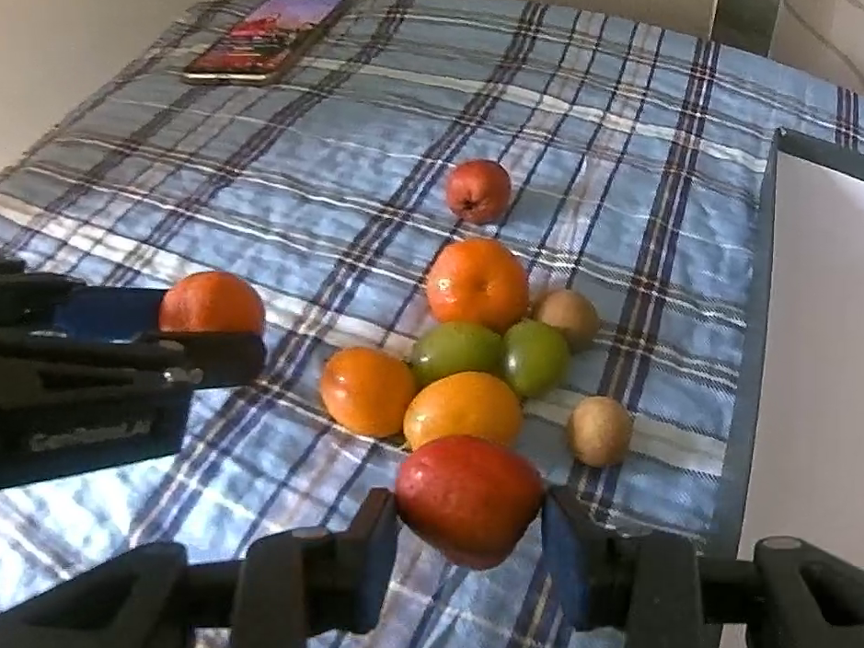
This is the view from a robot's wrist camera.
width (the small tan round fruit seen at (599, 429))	2.2 centimeters
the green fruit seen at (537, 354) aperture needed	2.4 centimeters
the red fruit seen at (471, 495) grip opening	2.9 centimeters
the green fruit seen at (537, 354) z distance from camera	24.4 centimeters
